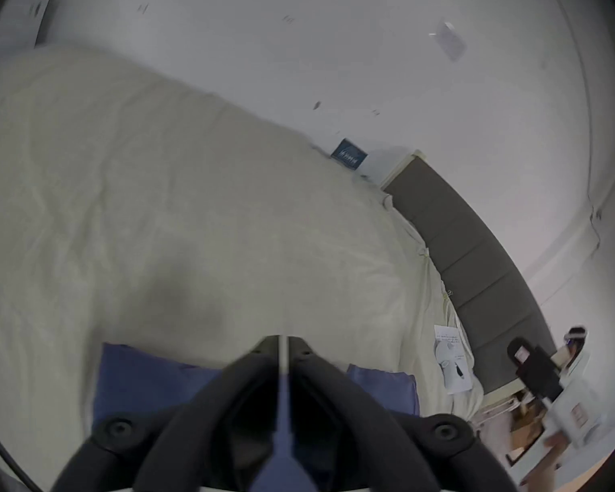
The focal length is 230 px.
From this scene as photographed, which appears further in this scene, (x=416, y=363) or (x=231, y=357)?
(x=416, y=363)

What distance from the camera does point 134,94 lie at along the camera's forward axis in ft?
1.30

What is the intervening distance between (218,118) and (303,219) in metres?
0.43

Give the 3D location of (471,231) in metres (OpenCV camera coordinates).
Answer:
(0.637, -0.048, 0.741)

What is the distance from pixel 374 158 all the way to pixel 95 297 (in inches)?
52.20

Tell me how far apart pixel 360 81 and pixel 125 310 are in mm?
1191

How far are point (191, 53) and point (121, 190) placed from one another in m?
0.90

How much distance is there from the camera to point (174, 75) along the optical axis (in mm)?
708

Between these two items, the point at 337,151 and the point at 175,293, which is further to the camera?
the point at 337,151

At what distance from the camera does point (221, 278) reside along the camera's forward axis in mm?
279

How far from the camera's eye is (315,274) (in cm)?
40.5

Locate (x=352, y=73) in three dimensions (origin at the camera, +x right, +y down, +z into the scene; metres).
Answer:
(0.231, -0.797, 0.854)

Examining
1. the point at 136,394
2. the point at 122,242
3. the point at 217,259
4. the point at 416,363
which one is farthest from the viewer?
the point at 416,363

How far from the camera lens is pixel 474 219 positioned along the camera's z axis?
2.457 ft

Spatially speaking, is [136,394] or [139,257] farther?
[139,257]

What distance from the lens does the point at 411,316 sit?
1.739 feet

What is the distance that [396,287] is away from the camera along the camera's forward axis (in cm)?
56.8

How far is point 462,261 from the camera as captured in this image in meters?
0.74

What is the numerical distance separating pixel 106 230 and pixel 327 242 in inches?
15.99

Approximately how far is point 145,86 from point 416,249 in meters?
1.13

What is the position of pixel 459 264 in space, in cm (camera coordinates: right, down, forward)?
(57.6, 7.4, 74.4)

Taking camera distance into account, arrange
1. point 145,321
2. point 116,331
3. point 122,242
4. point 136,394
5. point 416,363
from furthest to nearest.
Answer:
point 416,363 > point 122,242 > point 145,321 > point 116,331 > point 136,394

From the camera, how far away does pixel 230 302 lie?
10.55 inches
